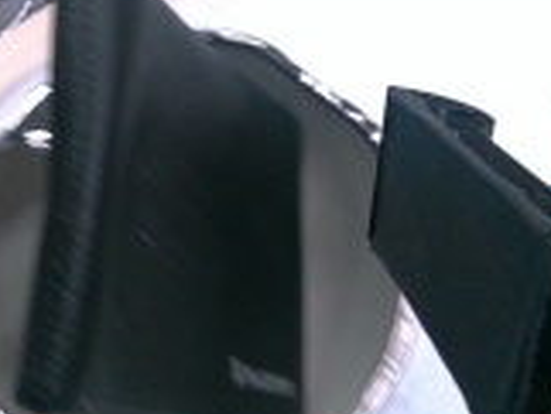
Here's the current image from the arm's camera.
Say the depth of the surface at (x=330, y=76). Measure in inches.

14.1

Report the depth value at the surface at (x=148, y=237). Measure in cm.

15.8

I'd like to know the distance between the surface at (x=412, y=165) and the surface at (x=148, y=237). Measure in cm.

6.9

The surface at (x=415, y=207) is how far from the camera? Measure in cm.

10.7

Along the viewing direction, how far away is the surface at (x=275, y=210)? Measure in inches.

8.6

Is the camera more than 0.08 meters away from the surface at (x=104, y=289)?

Yep

